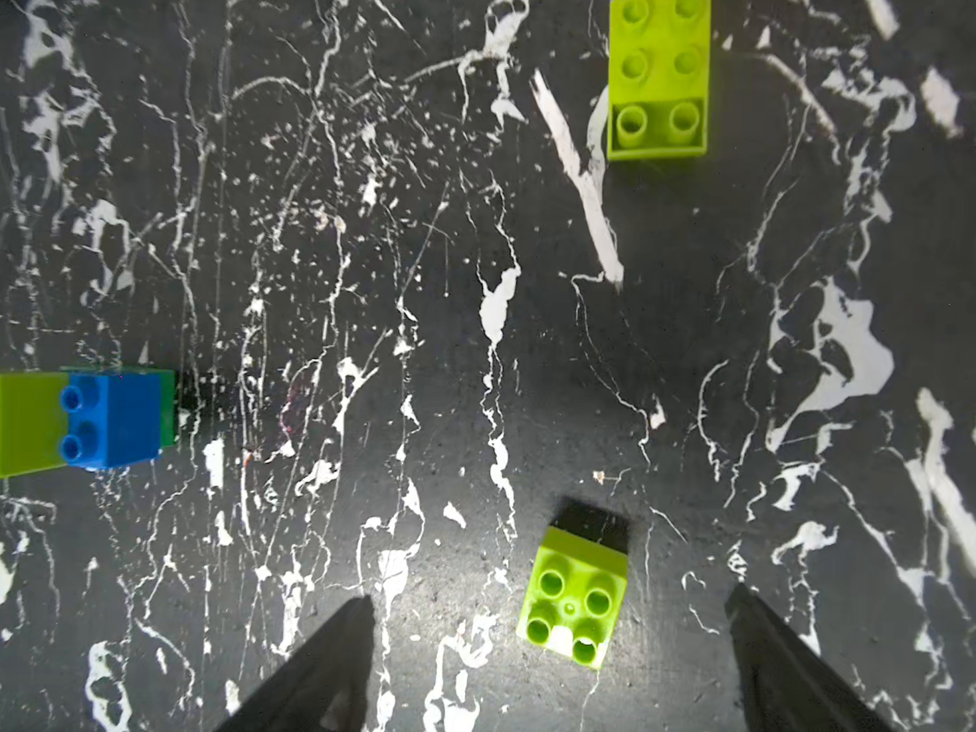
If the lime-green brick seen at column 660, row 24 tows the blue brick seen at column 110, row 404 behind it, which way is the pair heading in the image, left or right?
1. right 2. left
1
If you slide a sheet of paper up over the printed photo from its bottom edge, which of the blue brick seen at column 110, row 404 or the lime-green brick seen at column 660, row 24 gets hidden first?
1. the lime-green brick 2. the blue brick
2
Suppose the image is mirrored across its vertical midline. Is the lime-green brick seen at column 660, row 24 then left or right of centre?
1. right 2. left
2
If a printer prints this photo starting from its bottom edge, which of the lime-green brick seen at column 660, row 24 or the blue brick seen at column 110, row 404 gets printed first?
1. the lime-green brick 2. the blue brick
2
